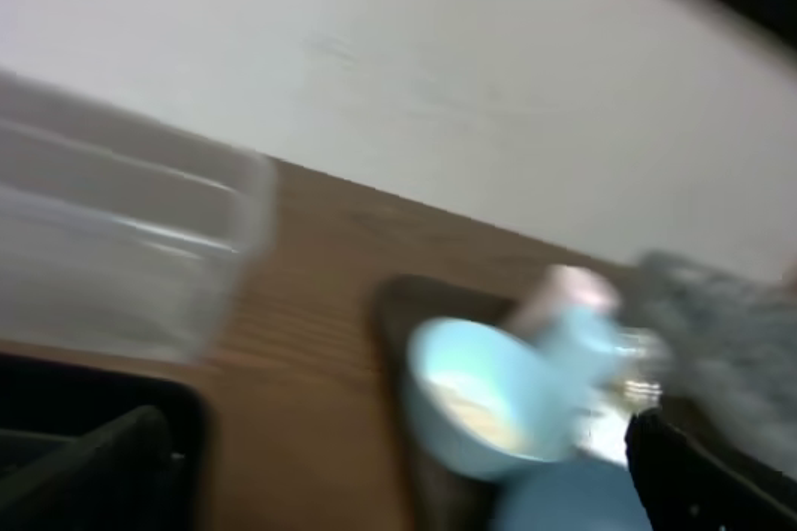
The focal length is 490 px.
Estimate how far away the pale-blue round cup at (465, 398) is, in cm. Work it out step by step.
Real span ≈ 12.1 cm
Endpoints: (402, 390), (570, 413)
Span in the image = √((570 - 402)² + (413 - 390)²) = 170 px
Distance = focal length × real span / span in the image = 490 × 12.1 / 170 = 34.9 cm
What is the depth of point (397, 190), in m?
0.65
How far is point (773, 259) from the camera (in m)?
0.91
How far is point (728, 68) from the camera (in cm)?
65.8
